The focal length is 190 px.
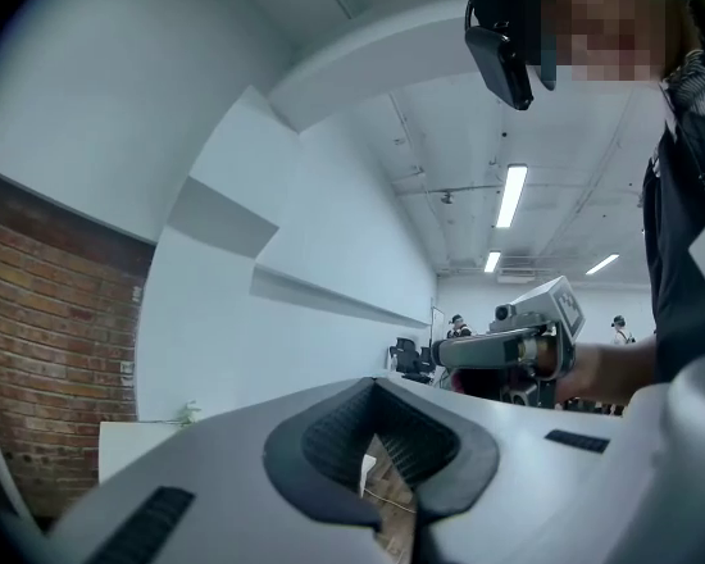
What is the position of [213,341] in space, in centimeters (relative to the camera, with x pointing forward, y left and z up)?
(64.9, 53.5, -22.3)

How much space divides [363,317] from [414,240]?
1.794 metres

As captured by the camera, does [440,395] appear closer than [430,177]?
Yes

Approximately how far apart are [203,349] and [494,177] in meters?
2.865

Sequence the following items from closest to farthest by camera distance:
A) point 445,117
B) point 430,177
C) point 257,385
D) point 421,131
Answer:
point 257,385, point 445,117, point 421,131, point 430,177

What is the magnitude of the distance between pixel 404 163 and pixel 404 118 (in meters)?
0.508

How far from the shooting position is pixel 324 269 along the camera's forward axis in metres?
1.243

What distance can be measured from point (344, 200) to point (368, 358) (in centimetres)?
160.2

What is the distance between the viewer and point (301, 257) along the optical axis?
3.532 ft

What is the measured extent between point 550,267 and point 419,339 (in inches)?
138.43

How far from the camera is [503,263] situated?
3725 millimetres

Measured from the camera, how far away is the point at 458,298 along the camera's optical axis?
173.94 inches

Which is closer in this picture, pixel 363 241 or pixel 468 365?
pixel 468 365

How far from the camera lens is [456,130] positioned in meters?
1.422

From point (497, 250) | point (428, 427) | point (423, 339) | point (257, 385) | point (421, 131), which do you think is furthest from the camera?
point (423, 339)

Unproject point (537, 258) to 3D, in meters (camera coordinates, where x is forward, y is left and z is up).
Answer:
(3.278, -4.159, 0.571)

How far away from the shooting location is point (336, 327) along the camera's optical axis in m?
1.578

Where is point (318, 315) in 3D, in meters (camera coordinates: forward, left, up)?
(1.407, 0.251, -0.249)

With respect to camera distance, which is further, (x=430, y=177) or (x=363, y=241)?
(x=430, y=177)

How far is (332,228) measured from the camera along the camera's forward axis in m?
1.317

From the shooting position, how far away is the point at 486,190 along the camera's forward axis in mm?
2125

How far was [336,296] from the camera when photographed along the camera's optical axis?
158.8cm

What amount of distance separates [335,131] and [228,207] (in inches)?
46.86
